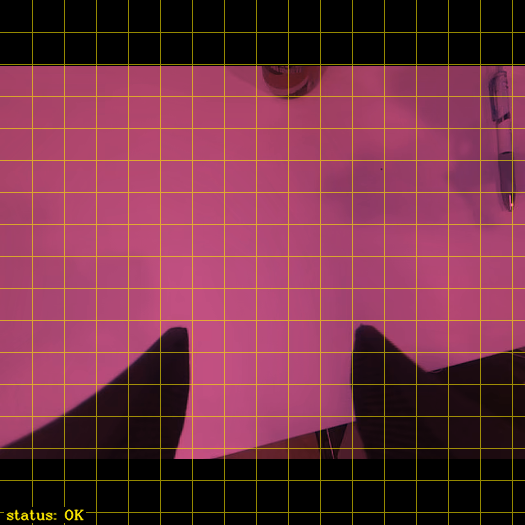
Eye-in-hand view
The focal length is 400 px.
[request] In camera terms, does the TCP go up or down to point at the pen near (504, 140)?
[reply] Up, in the camera frame.
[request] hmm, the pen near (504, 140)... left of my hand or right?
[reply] Right!
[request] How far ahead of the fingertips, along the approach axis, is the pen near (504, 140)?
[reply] Something like 29.5 cm.
